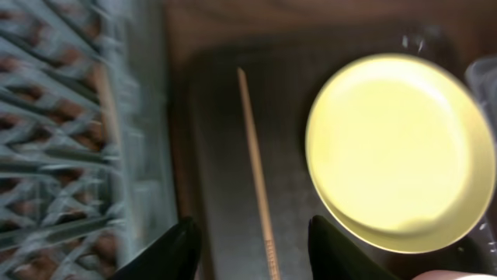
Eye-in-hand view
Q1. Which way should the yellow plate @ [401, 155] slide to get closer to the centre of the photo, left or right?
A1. left

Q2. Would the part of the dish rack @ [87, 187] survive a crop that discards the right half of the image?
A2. yes

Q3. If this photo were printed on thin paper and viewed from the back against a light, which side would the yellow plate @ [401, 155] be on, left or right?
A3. left

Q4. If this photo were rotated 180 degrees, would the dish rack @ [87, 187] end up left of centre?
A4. no

